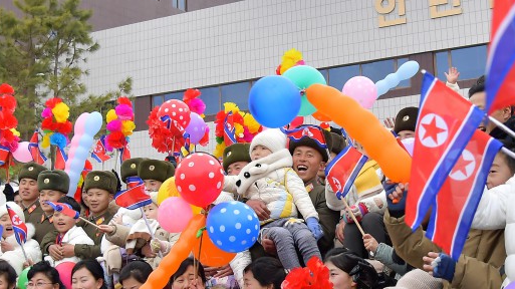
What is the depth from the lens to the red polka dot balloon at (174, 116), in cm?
723.0
